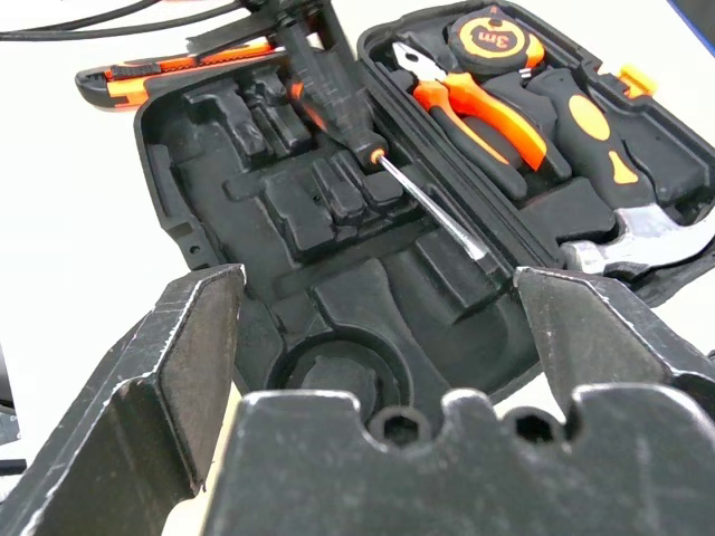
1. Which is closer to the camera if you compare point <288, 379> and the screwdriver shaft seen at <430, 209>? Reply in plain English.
Point <288, 379> is nearer.
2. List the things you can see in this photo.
There is an open tool case, a screwdriver, pliers, a hammer, a tape measure, a utility knife and dark gripper parts.
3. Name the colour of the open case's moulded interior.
The moulded interior of the case is black.
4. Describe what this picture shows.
A gripper's dark jaws frame an open tool case on a white surface, with some tools stored in one half and a screwdriver held over the mostly empty other half.
